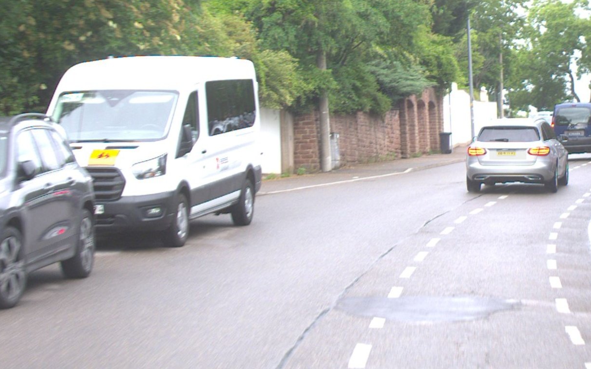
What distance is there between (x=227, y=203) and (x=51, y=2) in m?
7.29

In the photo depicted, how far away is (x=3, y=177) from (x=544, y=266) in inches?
246

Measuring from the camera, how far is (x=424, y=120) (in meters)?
65.9

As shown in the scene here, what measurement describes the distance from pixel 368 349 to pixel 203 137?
996cm

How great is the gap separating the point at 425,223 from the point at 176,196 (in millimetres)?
5005

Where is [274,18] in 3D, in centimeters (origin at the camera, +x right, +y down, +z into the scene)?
(-64, -493, 4950)

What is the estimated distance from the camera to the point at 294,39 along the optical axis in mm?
48070

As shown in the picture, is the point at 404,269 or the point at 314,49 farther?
the point at 314,49

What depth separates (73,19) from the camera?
93.8 ft

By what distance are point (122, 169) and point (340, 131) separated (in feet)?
96.6

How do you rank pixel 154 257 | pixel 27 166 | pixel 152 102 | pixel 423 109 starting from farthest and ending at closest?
1. pixel 423 109
2. pixel 152 102
3. pixel 154 257
4. pixel 27 166

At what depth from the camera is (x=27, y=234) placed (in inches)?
567

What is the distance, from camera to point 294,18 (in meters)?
48.0

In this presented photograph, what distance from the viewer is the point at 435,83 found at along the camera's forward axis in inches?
2420

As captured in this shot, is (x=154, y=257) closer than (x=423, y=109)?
Yes

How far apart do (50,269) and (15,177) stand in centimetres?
93

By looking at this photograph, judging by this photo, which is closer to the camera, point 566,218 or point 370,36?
point 566,218

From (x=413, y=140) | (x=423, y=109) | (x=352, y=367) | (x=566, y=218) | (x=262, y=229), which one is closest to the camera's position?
(x=352, y=367)

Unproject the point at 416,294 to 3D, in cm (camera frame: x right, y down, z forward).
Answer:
(111, 100, 1528)

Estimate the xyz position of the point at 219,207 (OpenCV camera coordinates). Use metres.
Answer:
(-1.02, 0.30, 22.32)

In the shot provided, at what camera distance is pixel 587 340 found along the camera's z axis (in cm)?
1197

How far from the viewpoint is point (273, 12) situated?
49077 millimetres

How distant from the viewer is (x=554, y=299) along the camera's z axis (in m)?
14.9
